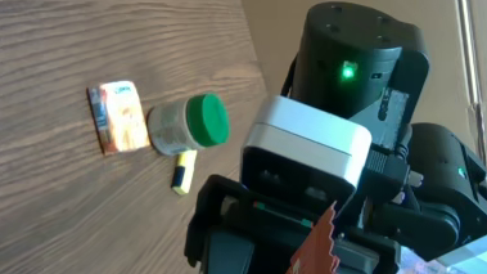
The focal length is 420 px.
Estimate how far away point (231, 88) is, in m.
0.785
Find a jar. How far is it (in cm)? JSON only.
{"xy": [189, 125], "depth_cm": 50.0}
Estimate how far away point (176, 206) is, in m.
0.555
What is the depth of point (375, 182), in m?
0.160
